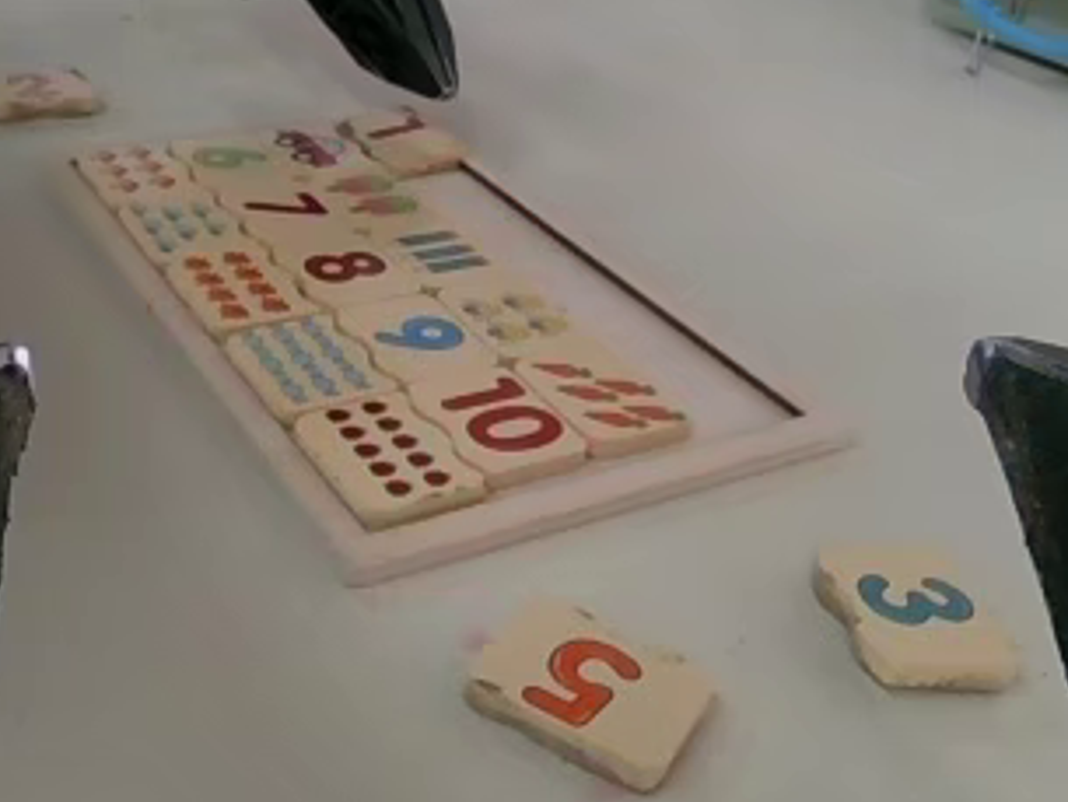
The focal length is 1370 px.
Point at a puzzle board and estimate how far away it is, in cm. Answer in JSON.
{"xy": [530, 450], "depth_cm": 28.2}
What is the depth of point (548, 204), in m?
0.396
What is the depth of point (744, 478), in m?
0.287
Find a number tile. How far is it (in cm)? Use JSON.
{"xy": [618, 702], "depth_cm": 22.0}
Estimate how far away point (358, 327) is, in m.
0.321
